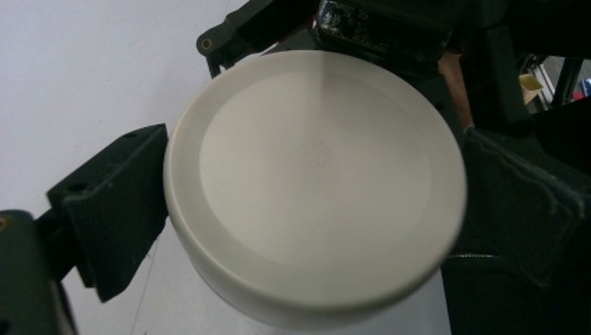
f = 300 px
In camera coordinates, the container at [314, 182] has a depth of 0.077 metres.
In camera coordinates, point [28, 242] has a depth of 0.057 metres.
In camera coordinates, point [264, 285] has a depth of 0.063 metres.
In camera coordinates, point [56, 250] has a depth of 0.061 metres.
In camera coordinates, point [379, 169] has a depth of 0.079 metres.
In camera coordinates, point [262, 231] has a depth of 0.070 metres.
From the viewpoint of this photo, point [343, 24] is 0.116 metres away.
From the lens, point [336, 64] is about 0.094 metres away.
